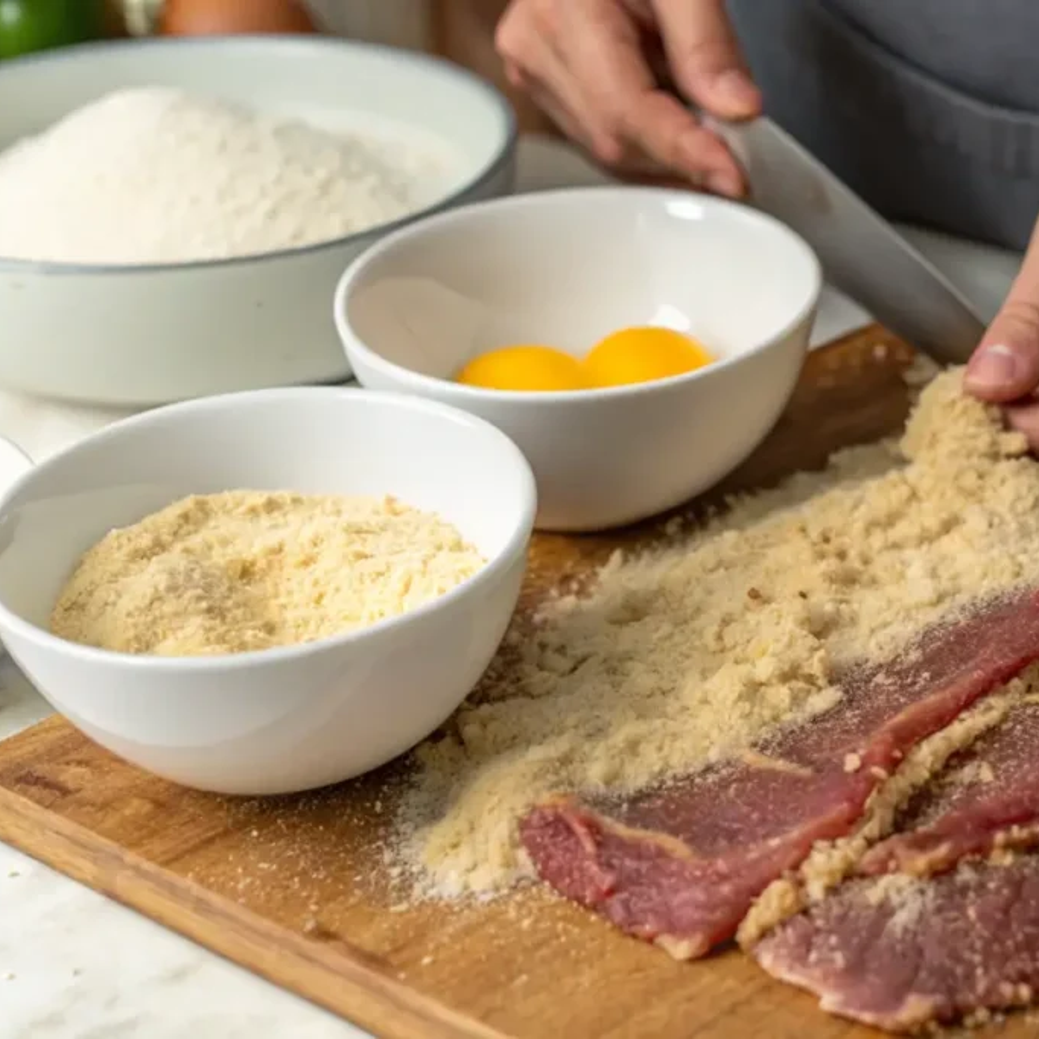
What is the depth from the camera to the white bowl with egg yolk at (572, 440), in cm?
106.5
